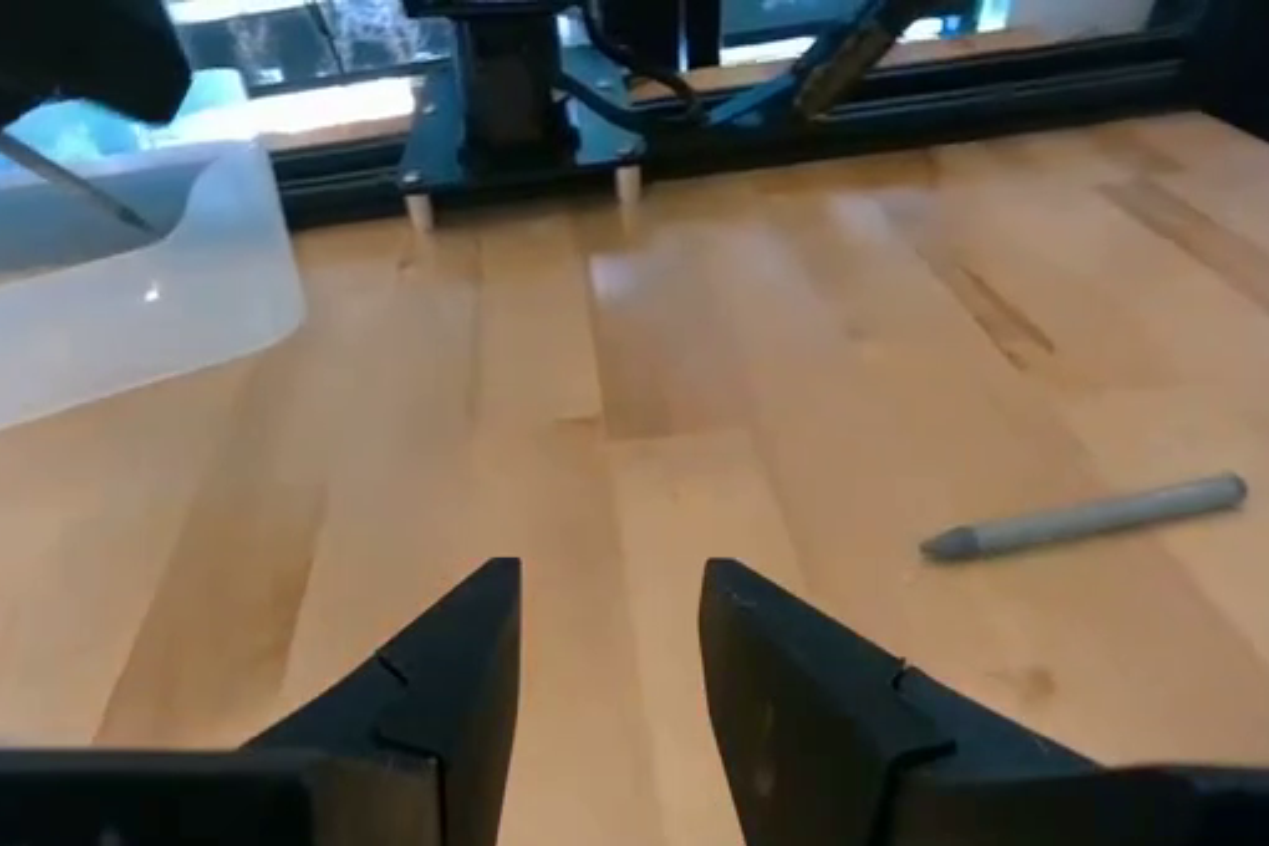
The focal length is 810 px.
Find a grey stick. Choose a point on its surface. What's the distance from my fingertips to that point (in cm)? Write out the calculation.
Where the fingertips would meet: at (619, 596), depth ≈ 11.0 cm
Grey stick: at (999, 536), depth ≈ 21.1 cm
Forward = object depth − fingertip depth = 21.1 − 11.0 = 10.1 cm
Right of the fingertips ≈ 11.0 cm
Down from the fingertips ≈ 0.2 cm
Distance = √(forward² + right² + down²) = √(10.1² + 11.0² + 0.2²) = 14.9 cm
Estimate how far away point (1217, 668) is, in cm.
18.2
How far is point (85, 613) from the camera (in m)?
0.238
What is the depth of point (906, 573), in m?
0.213
